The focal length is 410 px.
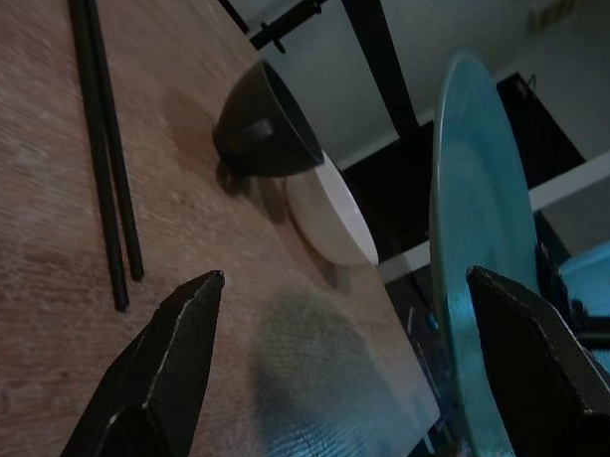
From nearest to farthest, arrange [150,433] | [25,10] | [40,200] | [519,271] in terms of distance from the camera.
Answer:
[150,433]
[40,200]
[25,10]
[519,271]

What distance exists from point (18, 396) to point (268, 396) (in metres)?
0.126

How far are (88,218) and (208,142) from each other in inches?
6.48

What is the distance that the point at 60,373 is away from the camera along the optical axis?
119mm

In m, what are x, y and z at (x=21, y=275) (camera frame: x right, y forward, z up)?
(-0.085, 0.120, -0.014)

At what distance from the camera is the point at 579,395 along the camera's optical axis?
0.064 metres

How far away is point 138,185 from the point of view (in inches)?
7.81

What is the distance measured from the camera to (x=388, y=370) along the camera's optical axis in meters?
0.458

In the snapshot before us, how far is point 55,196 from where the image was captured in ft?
0.474

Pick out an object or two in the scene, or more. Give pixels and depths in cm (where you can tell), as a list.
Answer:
- white saucer [335,215]: 37.3 cm
- plate [474,239]
- dark cup [261,125]: 27.9 cm

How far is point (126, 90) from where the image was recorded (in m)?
0.231

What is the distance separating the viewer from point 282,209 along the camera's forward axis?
39.7cm

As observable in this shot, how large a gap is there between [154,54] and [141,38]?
0.013 m

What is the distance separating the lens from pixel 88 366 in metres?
0.128

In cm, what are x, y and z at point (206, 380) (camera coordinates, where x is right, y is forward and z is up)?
(-2.3, 9.3, -3.5)

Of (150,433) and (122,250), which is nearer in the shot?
(150,433)

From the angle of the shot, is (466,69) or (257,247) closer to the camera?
(466,69)

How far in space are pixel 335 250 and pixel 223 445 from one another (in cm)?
24.8
